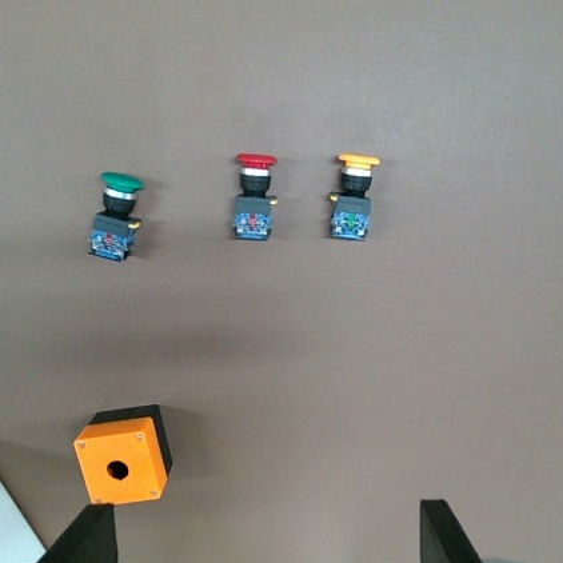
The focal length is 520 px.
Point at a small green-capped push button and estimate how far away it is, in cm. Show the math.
Position in the image: (126, 183)
Endpoints: (102, 179), (143, 186)
Span in pixels = sqrt((143 - 102)**2 + (186 - 179)**2) = 42 px
Physical span ~ 3.5 cm
Depth = focal length * physical span / span in pixels = 520 * 3.5 / 42 = 43.3 cm
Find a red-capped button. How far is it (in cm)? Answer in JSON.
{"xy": [252, 160], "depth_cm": 46.3}
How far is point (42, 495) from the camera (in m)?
0.585
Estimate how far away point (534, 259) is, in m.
0.521
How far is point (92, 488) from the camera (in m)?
0.514
